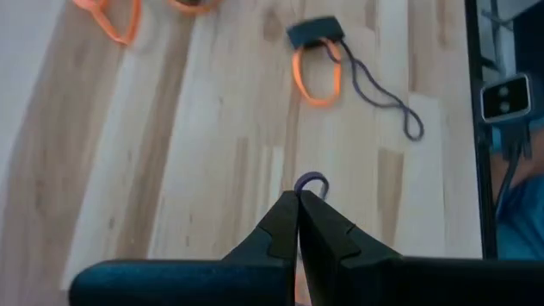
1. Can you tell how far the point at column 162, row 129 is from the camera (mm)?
201 millimeters
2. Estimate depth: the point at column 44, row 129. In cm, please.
17.6 centimeters
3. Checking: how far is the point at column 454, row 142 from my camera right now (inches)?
11.8 inches
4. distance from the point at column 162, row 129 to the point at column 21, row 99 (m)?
0.085 meters
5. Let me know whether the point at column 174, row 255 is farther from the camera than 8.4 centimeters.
yes
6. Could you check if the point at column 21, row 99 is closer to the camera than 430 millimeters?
yes
